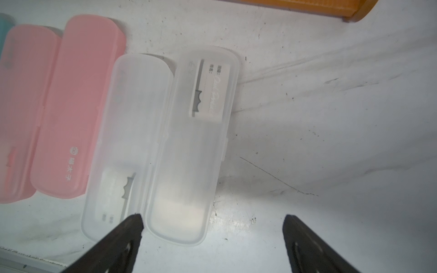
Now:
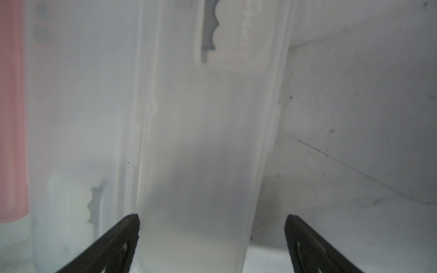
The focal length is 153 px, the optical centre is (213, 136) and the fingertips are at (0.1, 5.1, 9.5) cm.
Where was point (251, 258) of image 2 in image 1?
[215, 227]
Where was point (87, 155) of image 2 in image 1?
[127, 158]
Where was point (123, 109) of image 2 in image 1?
[150, 135]
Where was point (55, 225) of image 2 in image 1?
[101, 199]
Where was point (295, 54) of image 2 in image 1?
[237, 114]
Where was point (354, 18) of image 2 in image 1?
[264, 101]
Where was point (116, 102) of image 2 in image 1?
[147, 132]
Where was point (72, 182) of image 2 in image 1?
[116, 173]
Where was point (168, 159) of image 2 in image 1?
[171, 163]
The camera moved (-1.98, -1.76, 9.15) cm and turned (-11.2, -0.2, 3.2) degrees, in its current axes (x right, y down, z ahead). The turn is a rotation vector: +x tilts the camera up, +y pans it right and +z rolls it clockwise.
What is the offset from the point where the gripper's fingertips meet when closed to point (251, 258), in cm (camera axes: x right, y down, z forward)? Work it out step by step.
Match in image 1: (215, 227)
Lens distortion: small
Without the rotation = (215, 227) rotated by (11.2, 0.2, -3.2) degrees = (219, 190)
Parallax in y = 190 - 258 = -68 px
Pixels from centre = 190 - 136 = 54 px
Depth = (focal length · move down - pixels from centre · move ahead) / parallax = (153 · (-1.76) - 54 · 9.15) / (-68) = (-269.28 - 494.1) / (-68) = -763.38 / (-68) = 11.2 cm
Right of the camera ≈ 2.8 cm
Down from the camera ≈ 8.3 cm
Offset = (right, down, depth) - fingertips = (2.8, 8.3, 11.2) - (0.1, 5.1, 9.5) = (2.7, 3.2, 1.7) cm
Is that point where the fingertips would close? no
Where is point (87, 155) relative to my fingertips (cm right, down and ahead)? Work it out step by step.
Match in image 1: (127, 158)
Lens distortion: small
Without the rotation = (127, 158) rotated by (11.2, 0.2, -3.2) degrees = (129, 133)
Parallax in x = 129 - 87 = 42 px
Pixels from centre = 129 - 213 = -84 px
Depth = (focal length · move right - pixels from centre · move ahead) / parallax = (153 · (-1.98) - (-84) · 9.15) / 42 = (-302.94 - (-768.6)) / 42 = 465.66 / 42 = 11.1 cm
Right of the camera = (x - centre x) · depth / focal length = (87 - 213) · 11.1 / 153 = -9.1 cm
Down from the camera = (y - centre y) · depth / focal length = (155 - 136) · 11.1 / 153 = 1.4 cm
Offset = (right, down, depth) - fingertips = (-9.1, 1.4, 11.1) - (0.1, 5.1, 9.5) = (-9.2, -3.7, 1.6) cm
Is that point where the fingertips would close? no
